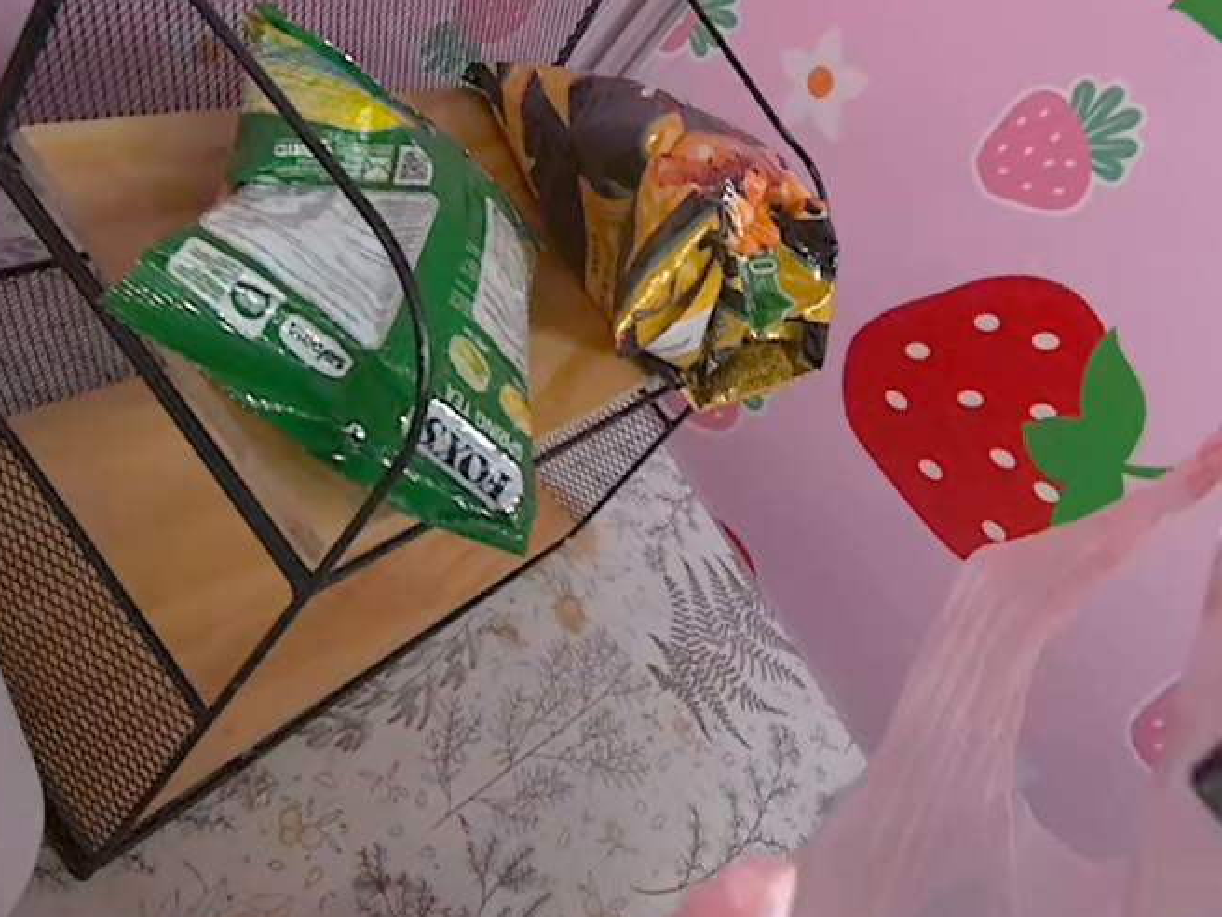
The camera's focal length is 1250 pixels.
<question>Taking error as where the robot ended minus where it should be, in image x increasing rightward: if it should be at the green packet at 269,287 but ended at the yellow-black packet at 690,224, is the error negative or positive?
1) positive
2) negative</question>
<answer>1</answer>
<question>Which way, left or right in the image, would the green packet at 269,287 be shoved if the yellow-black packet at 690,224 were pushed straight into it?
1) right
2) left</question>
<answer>2</answer>
